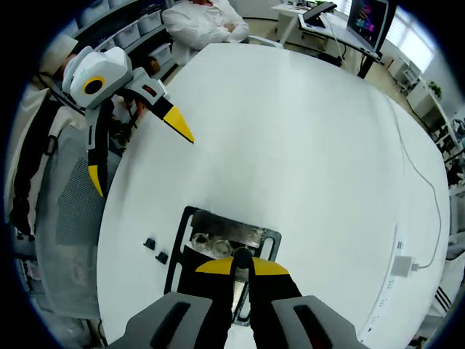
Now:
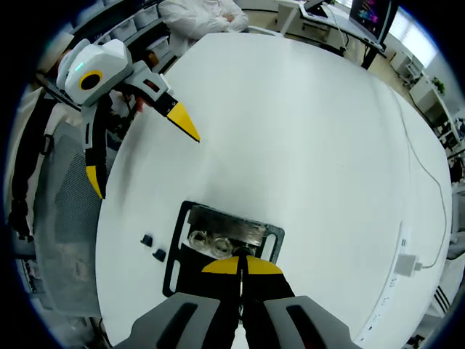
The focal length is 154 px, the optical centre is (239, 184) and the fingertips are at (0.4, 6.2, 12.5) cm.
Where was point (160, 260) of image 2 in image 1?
[162, 263]
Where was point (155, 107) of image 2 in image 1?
[153, 111]
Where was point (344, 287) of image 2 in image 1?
[341, 289]
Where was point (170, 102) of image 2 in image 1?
[166, 106]
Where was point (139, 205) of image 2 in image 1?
[141, 209]
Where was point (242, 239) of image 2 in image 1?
[241, 241]
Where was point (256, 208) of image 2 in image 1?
[253, 212]
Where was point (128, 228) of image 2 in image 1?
[129, 232]
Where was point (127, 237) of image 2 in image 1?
[129, 240]
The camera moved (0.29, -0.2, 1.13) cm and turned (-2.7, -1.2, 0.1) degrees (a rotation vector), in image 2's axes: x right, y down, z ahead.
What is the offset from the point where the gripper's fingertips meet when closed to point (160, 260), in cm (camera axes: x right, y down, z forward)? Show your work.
Match in image 1: (162, 263)
Lens distortion: too large to triangulate
Estimated depth ~ 17.3 cm
Right of the camera ~ -10.9 cm
Down from the camera ~ 10.5 cm
Offset = (right, down, depth) - fingertips = (-10.9, 10.5, 17.3) - (0.4, 6.2, 12.5) = (-11.3, 4.3, 4.8) cm
Is that point where the fingertips would close? no
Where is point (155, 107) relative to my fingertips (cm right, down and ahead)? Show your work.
Match in image 1: (153, 111)
Lens distortion: too large to triangulate
Estimated depth ~ 13.3 cm
Right of the camera ~ -8.9 cm
Down from the camera ~ -8.2 cm
Offset = (right, down, depth) - fingertips = (-8.9, -8.2, 13.3) - (0.4, 6.2, 12.5) = (-9.3, -14.4, 0.8) cm
Is that point where the fingertips would close? no
